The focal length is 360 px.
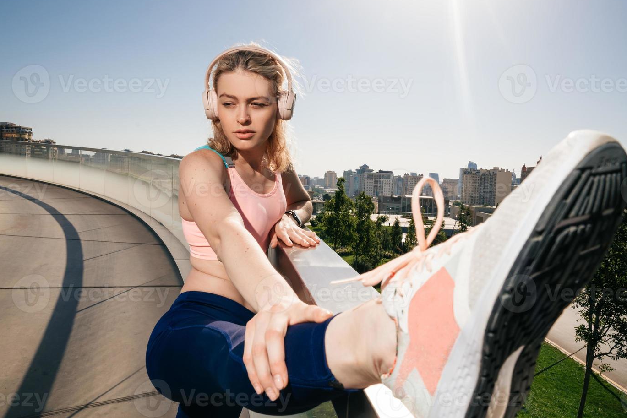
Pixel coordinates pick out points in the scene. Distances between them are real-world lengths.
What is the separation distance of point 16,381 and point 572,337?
45898mm

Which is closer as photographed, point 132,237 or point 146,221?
point 132,237

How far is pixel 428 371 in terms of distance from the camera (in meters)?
0.67

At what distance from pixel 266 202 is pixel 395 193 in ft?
231

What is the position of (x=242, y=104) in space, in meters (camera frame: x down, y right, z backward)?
(-0.44, -0.30, -1.51)

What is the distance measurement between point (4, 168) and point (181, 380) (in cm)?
1404

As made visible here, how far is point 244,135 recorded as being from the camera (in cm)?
153

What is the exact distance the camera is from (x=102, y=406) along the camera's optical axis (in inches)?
59.2

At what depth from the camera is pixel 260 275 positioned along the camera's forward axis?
3.19 ft

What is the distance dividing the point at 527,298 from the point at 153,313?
2240mm

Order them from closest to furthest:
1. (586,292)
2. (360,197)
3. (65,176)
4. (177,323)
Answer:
(177,323), (65,176), (586,292), (360,197)

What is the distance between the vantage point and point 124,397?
5.19 ft

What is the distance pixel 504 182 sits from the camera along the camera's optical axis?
122 feet

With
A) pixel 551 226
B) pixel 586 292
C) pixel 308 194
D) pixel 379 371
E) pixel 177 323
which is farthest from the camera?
pixel 586 292

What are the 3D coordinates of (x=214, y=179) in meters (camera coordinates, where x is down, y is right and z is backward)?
(-0.11, -0.37, -1.35)

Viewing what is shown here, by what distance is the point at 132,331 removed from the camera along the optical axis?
2.08 m

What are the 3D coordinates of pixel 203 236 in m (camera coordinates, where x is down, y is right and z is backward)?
(0.11, -0.43, -1.42)

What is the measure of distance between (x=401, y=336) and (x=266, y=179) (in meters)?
1.25

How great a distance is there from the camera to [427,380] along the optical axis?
677 mm

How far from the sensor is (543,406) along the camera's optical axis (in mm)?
28007

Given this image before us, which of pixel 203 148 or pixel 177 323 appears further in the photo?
pixel 203 148

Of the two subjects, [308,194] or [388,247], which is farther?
[388,247]

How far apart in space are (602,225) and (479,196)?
56.8 metres
